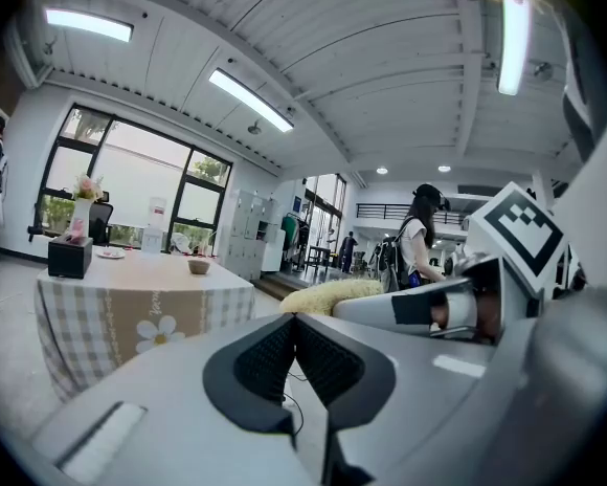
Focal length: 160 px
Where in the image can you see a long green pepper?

This image doesn't seem to have a long green pepper in it.

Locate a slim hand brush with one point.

I don't see any slim hand brush in this image.

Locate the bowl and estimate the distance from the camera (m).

200,266, 0.64 m

